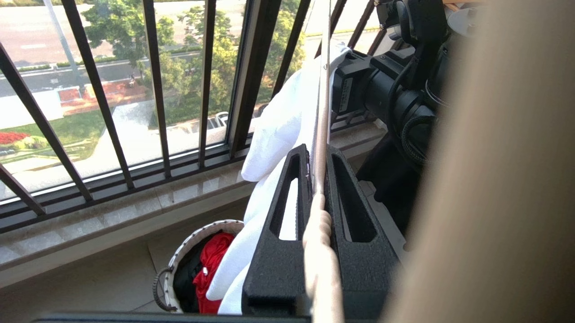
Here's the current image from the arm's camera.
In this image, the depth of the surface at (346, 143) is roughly 1.30 metres.
